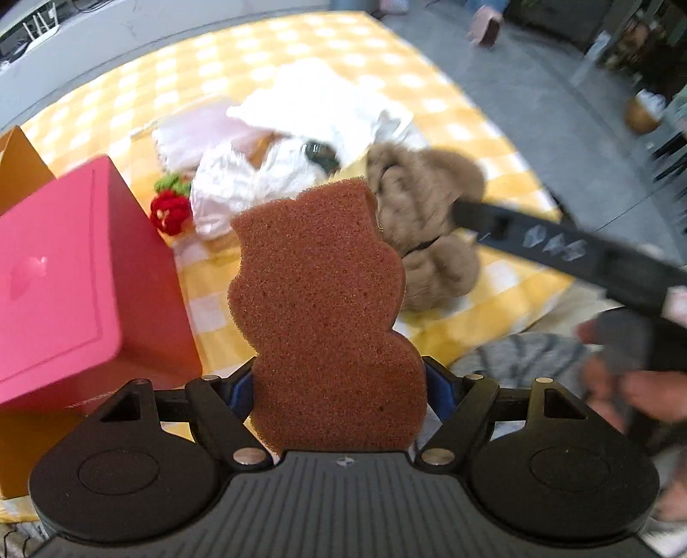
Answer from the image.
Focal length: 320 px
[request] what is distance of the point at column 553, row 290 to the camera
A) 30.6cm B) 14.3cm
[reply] A)
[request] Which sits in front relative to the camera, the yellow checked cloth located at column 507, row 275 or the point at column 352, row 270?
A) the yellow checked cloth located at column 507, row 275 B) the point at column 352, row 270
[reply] B)
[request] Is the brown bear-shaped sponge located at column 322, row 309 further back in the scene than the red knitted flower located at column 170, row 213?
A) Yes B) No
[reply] B)
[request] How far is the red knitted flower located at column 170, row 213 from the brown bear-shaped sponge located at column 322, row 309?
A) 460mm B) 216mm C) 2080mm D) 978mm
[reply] B)
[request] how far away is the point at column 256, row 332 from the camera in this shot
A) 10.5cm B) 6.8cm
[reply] A)
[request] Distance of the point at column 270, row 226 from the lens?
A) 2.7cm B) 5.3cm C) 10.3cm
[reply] C)
